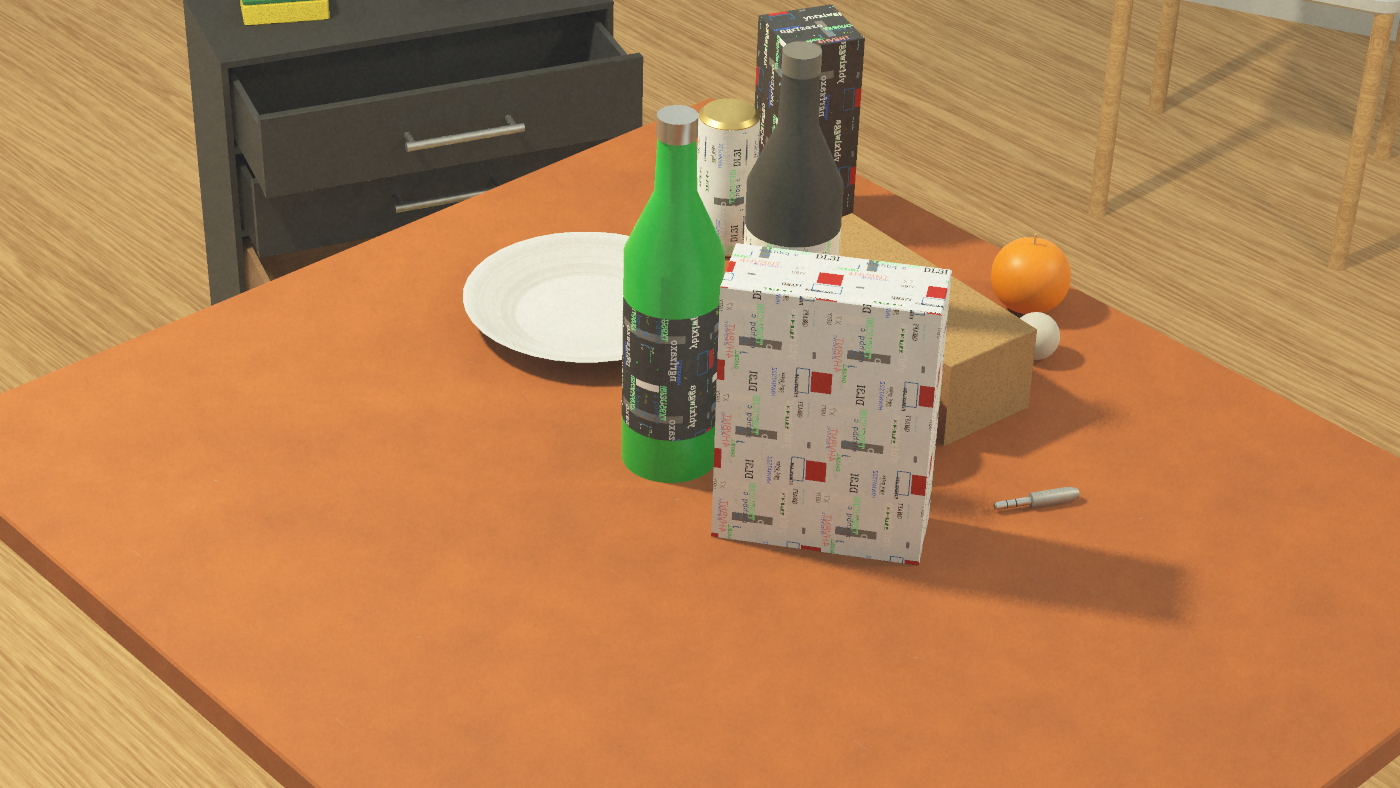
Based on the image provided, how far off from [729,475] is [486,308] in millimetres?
358

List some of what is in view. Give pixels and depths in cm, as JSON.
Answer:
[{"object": "plug", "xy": [1041, 498], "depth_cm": 202.0}, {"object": "bottle", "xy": [671, 317], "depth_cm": 195.5}]

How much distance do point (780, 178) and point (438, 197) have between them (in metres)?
1.338

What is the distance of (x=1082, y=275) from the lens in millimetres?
4008

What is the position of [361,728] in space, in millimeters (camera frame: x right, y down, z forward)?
(-231, 228, 1797)

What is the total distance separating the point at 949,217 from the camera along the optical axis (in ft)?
13.590

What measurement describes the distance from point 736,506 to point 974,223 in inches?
87.78

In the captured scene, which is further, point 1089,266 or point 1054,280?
point 1089,266

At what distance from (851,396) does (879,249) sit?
12.86 inches

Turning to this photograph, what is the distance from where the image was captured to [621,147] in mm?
2481

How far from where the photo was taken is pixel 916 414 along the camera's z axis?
188.7 cm

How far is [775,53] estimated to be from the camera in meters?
2.262

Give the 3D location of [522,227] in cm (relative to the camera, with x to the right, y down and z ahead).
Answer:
(-15.8, -14.9, 235.4)

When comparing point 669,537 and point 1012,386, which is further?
point 1012,386

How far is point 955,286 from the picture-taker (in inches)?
84.44

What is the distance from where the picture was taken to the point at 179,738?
3093 millimetres

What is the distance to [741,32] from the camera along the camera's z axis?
466.0cm

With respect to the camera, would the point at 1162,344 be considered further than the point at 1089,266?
No
